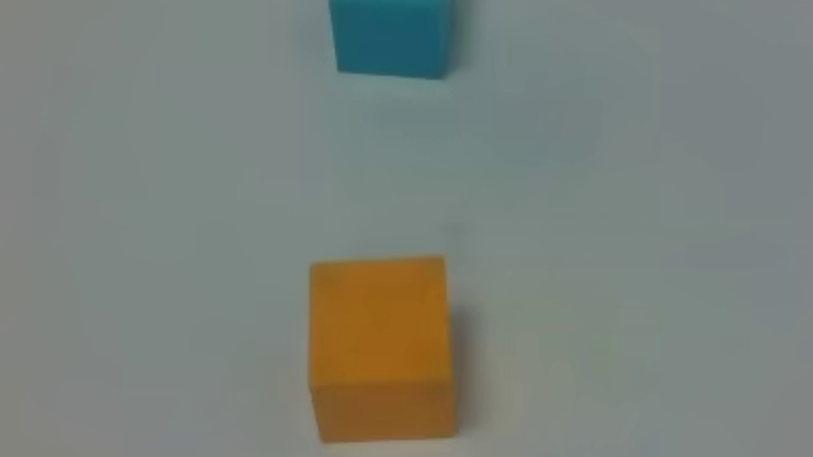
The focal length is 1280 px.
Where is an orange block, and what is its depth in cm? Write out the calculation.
Location: (380, 340)
Opposite edges: (376, 262), (385, 438)
Size in pixels = sqrt((385 - 376)^2 + (438 - 262)^2) = 176 px
Actual size: about 5.2 cm
Distance from the camera = focal length * actual size / size in pixels = 1280 * 5.2 / 176 = 37.8 cm
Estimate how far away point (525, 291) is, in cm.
41.4
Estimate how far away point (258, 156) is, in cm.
45.0
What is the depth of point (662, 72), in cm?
47.5
